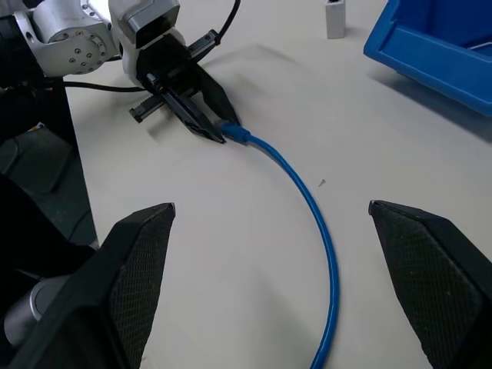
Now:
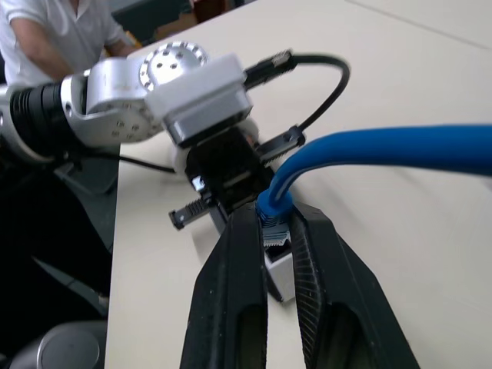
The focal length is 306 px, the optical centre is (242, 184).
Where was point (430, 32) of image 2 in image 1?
out of view
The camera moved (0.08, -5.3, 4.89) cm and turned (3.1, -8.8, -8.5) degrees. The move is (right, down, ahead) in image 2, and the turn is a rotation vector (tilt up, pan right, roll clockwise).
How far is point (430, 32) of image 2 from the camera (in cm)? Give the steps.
Match in image 1: out of view, so can't triangulate
Depth by eye ~ 36.1 cm
